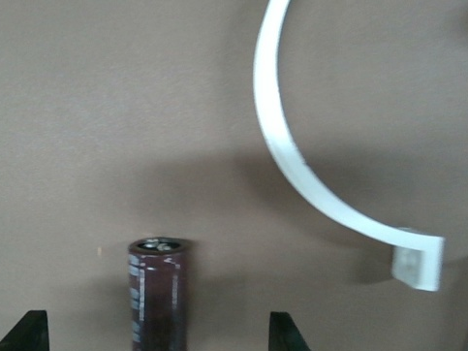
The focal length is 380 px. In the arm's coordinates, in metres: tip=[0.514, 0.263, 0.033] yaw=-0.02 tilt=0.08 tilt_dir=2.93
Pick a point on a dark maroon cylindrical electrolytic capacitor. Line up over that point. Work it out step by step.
Dark maroon cylindrical electrolytic capacitor: at (158, 307)
Going straight down, the gripper lands at: (163, 318)
Gap right in the picture ≈ -0.002 m
Gap up in the picture ≈ 0.005 m
Picture right, in the arm's axes = (cos(yaw), sin(yaw)) = (cos(-0.02), sin(-0.02)) = (1.000, -0.020)
Picture up, in the arm's axes = (-sin(yaw), cos(yaw)) = (0.020, 1.000)
Move = gap right * picture right + gap up * picture up = -0.002 * (1.000, -0.020) + 0.005 * (0.020, 1.000) = (-0.002, 0.005) m
Goal = tip + move = (0.514, 0.263) + (-0.002, 0.005) = (0.512, 0.268) m
Length of the move = sqrt((-0.002)^2 + 0.005^2) = 0.005 m
Lined up to begin with (within 0.02 m)? 0.005 < 0.02, so yes
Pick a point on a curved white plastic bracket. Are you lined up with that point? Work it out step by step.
Curved white plastic bracket: at (284, 151)
Going straight down, the gripper lands at: (163, 318)
Gap right in the picture ≈ 0.056 m
Gap up in the picture ≈ 0.077 m
Picture right, in the arm's axes = (cos(yaw), sin(yaw)) = (cos(-0.02), sin(-0.02)) = (1.000, -0.020)
Picture up, in the arm's axes = (-sin(yaw), cos(yaw)) = (0.020, 1.000)
Move = gap right * picture right + gap up * picture up = 0.056 * (1.000, -0.020) + 0.077 * (0.020, 1.000) = (0.058, 0.076) m
Goal = tip + move = (0.514, 0.263) + (0.058, 0.076) = (0.572, 0.339) m
Length of the move = sqrt(0.058^2 + 0.076^2) = 0.096 m
Lined up (within 0.02 m)? 0.096 >= 0.02, so no
